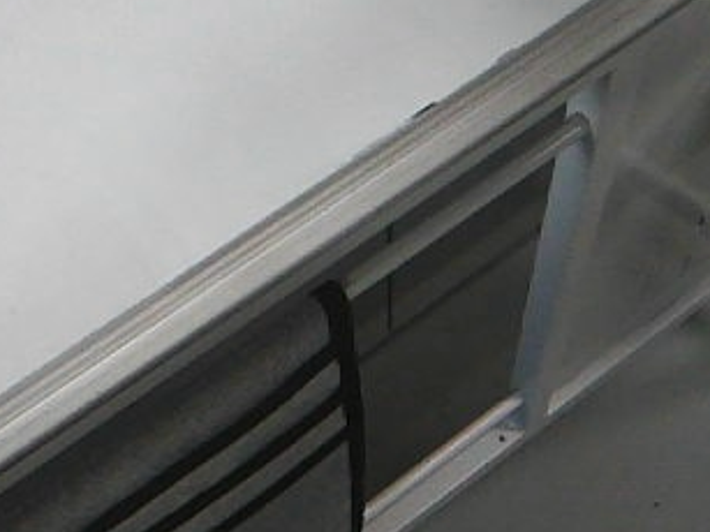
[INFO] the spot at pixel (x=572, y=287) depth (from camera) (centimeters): 63.3
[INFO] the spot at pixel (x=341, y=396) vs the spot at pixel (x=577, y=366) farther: spot at pixel (x=577, y=366)
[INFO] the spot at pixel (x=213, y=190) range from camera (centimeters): 33.3
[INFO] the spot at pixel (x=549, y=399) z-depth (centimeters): 74.6
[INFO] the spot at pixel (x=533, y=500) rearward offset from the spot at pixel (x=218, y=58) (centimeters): 85.3
